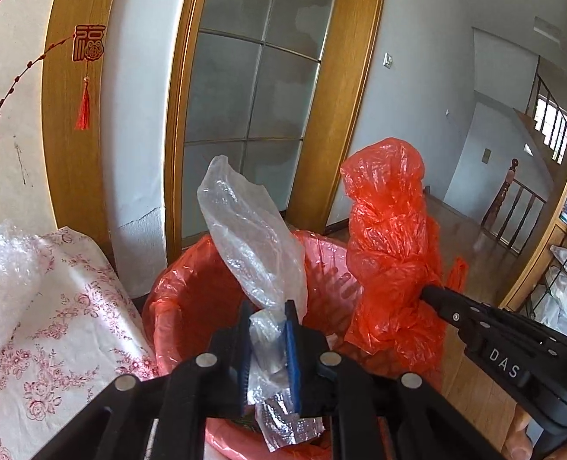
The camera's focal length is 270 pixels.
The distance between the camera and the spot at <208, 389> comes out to 7 cm.
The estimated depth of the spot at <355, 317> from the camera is 17 cm.
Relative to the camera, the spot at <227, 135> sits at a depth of 121 cm.
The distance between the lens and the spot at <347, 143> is 138 cm.
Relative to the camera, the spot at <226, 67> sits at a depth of 100 cm.
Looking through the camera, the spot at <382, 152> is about 20 cm away.
